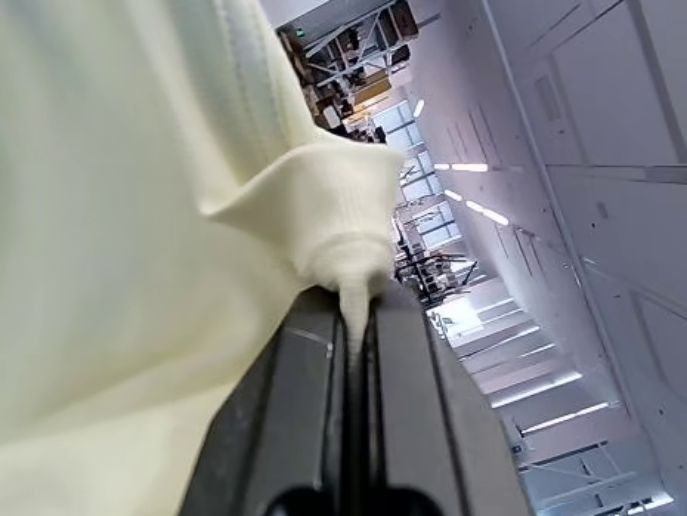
- Quick one: depth of the point at x=235, y=2? (Unit: cm)
- Roughly 9.5 cm.
- What's the distance between the point at x=383, y=411 and the point at x=237, y=70? (Unit: cm)
- Roughly 7.4 cm.
- Based on this photo, what's the distance between the point at x=306, y=271 and the point at x=235, y=2? (Unit: cm)
- Roughly 5.9 cm.
- Range to the point at x=339, y=351? (Unit: cm)
- Roughly 7.0 cm.
- What is the direct line distance between the point at x=305, y=207 and the point at x=339, y=351? (Unit: cm)
- Roughly 2.8 cm.
